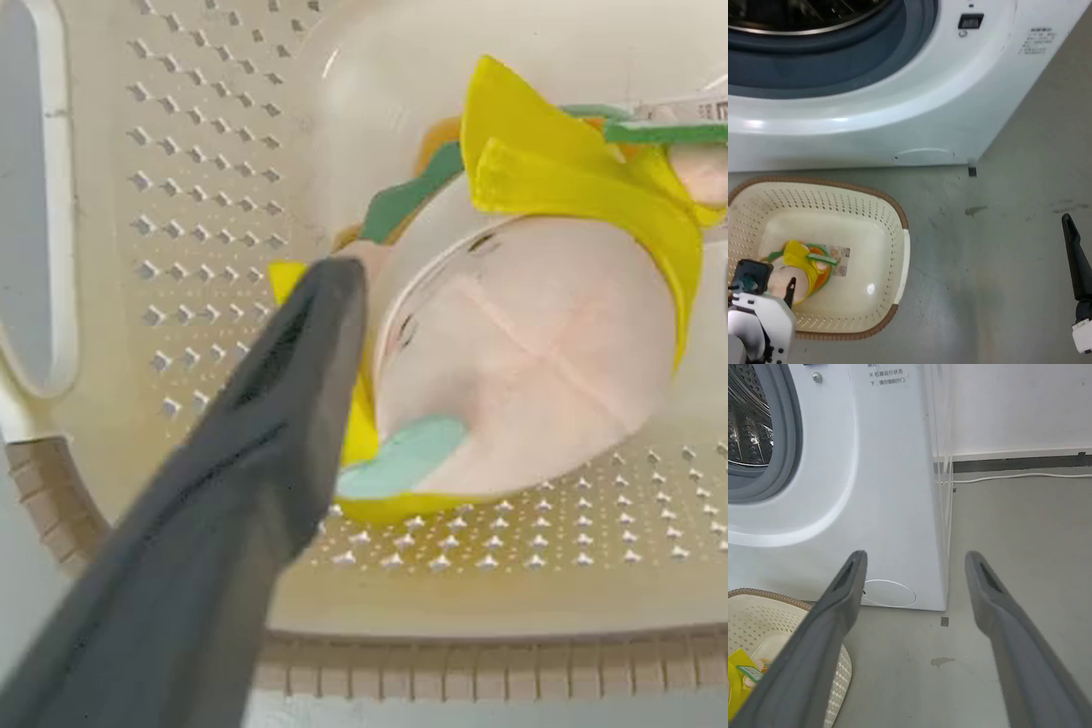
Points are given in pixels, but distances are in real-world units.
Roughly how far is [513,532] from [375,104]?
0.184m

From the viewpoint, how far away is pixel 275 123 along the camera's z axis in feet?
1.130

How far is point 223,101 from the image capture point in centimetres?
31.5

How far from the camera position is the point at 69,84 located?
0.804ft

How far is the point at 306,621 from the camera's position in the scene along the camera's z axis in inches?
8.32

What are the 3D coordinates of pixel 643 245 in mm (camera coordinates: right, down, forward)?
(63, -26, 201)

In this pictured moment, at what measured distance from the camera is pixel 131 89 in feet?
0.898

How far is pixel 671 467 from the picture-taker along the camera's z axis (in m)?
0.293

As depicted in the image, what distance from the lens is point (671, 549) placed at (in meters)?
0.236

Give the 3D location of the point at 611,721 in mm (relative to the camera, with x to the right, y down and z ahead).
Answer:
(92, 134, 347)

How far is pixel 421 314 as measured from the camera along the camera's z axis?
20.1 centimetres

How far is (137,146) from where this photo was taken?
10.78 inches

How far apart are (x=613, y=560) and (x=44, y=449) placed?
13.8 cm

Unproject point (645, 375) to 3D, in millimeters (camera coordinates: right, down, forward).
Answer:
(61, 3, 196)
